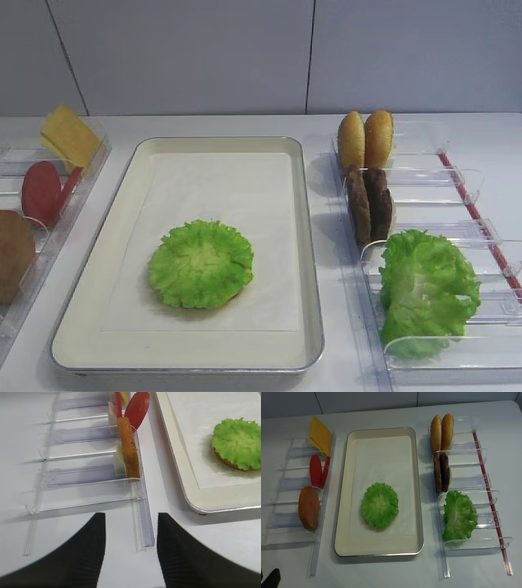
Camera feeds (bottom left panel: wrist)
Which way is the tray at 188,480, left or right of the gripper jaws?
right

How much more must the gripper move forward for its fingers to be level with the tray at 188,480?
20.6 cm

